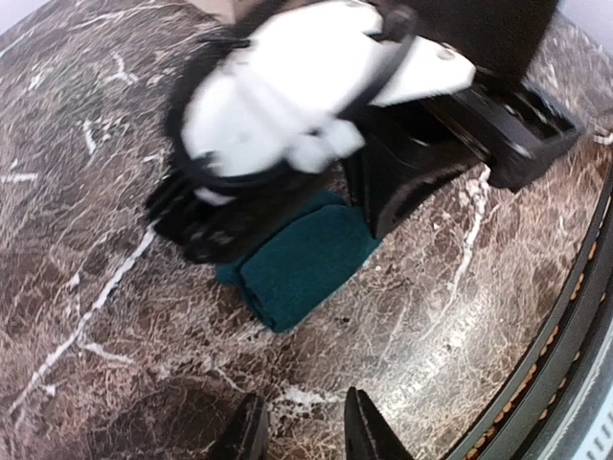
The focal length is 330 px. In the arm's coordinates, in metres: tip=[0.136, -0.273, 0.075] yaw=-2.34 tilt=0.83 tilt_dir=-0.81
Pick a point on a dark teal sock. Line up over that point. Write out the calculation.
Dark teal sock: pixel (324, 244)
Where the gripper would land: (299, 388)
Offset right in the picture ≈ 0.012 m
Offset up in the picture ≈ 0.069 m
Picture right, in the arm's axes = (cos(yaw), sin(yaw)) = (cos(-2.34), sin(-2.34)) = (-0.696, -0.718)
Picture up, in the arm's axes = (-sin(yaw), cos(yaw)) = (0.718, -0.696)
Move = offset right · picture right + offset up · picture up = 0.012 · (-0.696, -0.718) + 0.069 · (0.718, -0.696) = (0.041, -0.057) m
Target = tip + move = (0.136, -0.273) + (0.041, -0.057) = (0.177, -0.330) m
Length of the move = √(0.041² + (-0.057)²) = 0.070 m
Lined up to begin with (within 0.02 m)? 0.070 ≥ 0.02, so no
